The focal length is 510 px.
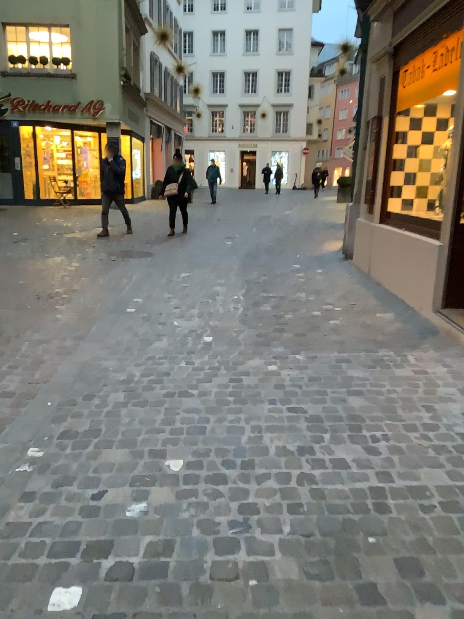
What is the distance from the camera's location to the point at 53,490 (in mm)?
2100

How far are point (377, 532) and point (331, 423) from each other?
2.61ft

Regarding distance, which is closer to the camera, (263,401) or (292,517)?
(292,517)

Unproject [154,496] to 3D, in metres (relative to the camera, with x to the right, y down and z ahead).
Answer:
(-0.31, 0.77, 2.06)

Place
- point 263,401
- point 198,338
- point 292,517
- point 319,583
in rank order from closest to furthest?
point 319,583 → point 292,517 → point 263,401 → point 198,338

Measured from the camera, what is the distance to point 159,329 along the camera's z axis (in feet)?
13.5

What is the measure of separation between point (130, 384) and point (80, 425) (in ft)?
1.75

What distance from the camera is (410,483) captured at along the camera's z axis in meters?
2.12

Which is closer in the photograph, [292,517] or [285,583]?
[285,583]

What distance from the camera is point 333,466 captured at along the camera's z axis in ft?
7.35

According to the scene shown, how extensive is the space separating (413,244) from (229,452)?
10.0ft

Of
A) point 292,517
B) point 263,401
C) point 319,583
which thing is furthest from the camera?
point 263,401

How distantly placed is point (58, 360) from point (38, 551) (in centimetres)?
182

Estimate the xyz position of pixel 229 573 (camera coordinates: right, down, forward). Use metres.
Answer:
(0.00, 0.88, 1.67)

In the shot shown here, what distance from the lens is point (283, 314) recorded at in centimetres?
451

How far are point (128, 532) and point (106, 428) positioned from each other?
804 millimetres

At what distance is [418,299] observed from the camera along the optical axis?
4.55 meters

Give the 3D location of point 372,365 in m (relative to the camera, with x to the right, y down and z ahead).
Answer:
(0.92, 0.41, 3.36)

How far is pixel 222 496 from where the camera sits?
2.06 m

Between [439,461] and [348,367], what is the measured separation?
3.64 feet

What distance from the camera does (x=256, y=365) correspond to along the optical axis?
3.39 metres

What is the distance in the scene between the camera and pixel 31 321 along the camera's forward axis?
4.21 m

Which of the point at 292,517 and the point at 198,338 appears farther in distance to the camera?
the point at 198,338
